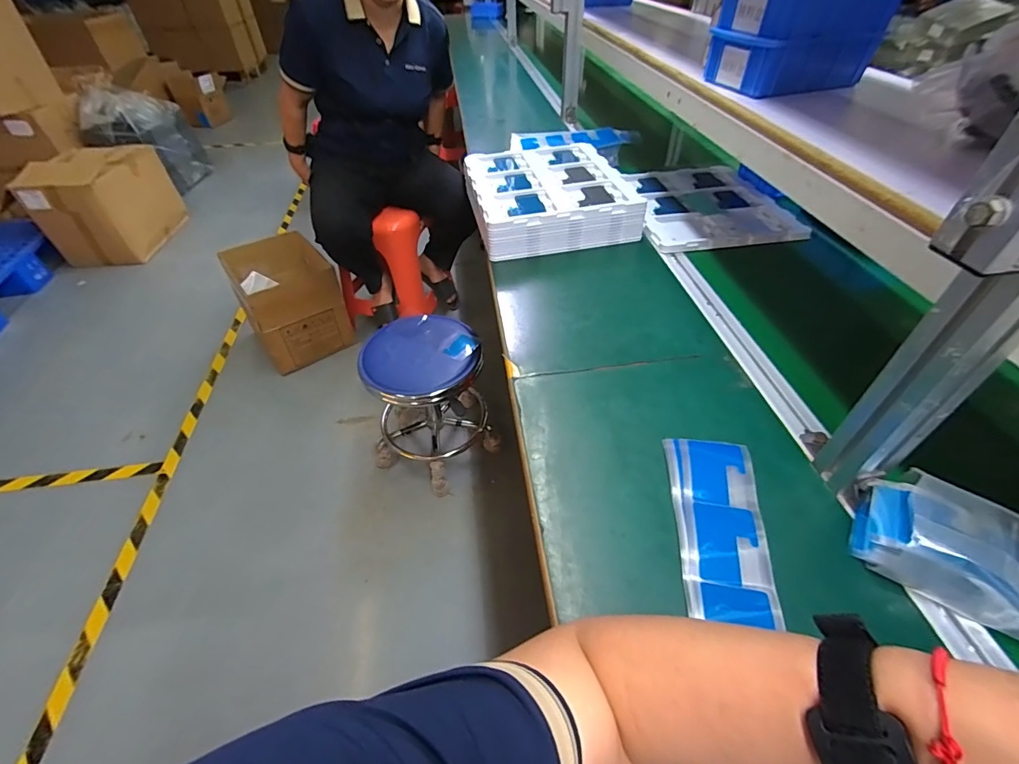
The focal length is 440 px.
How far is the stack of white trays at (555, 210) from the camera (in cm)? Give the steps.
Endpoints: (475, 220), (644, 198)
Physical span ≈ 33.3 cm
Span in the image = √((644 - 475)² + (220 - 198)²) = 170 px
Distance from the camera = focal length × physical span / span in the image = 440 × 33.3 / 170 = 86.2 cm
